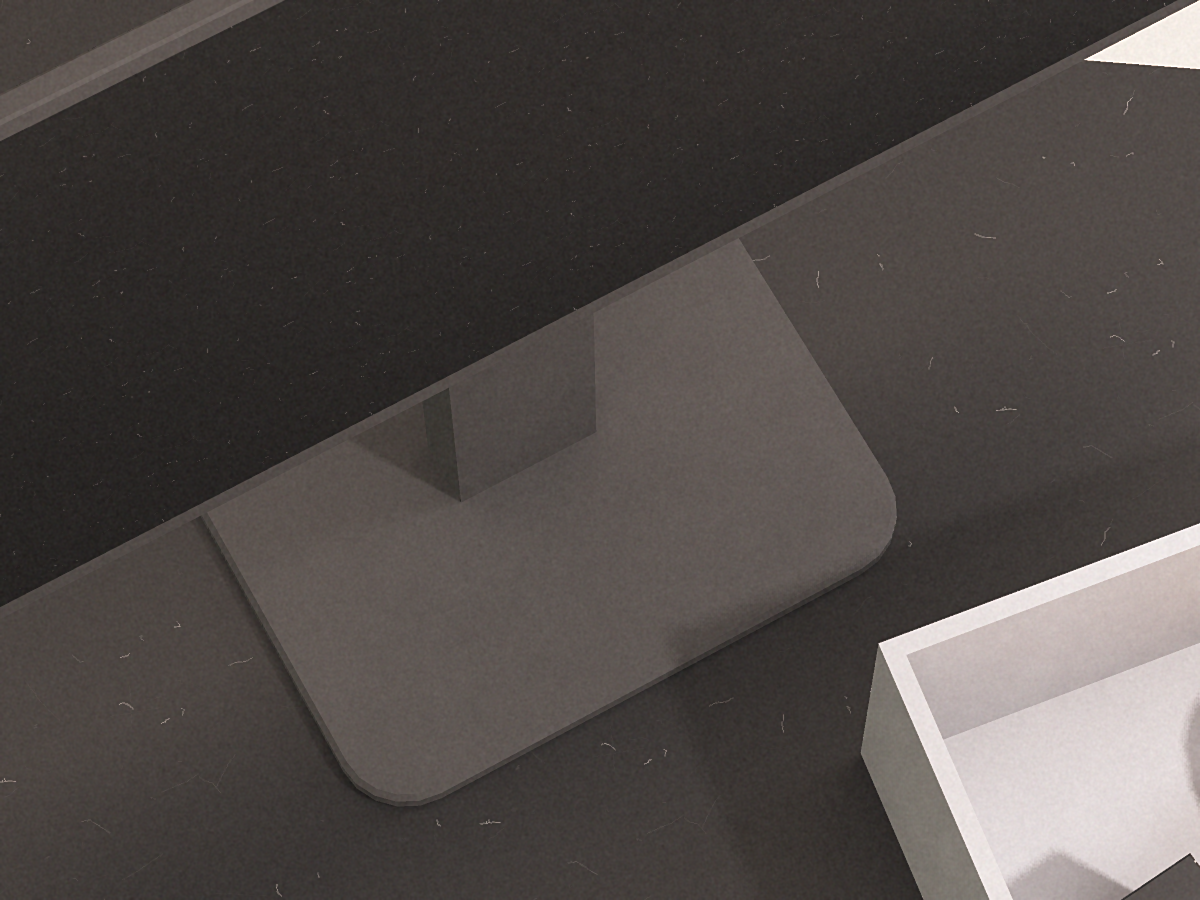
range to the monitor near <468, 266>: 1.35 metres
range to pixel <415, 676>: 1.54 metres
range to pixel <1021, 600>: 1.43 metres
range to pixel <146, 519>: 1.39 metres
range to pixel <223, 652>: 1.55 metres
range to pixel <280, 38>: 1.15 metres
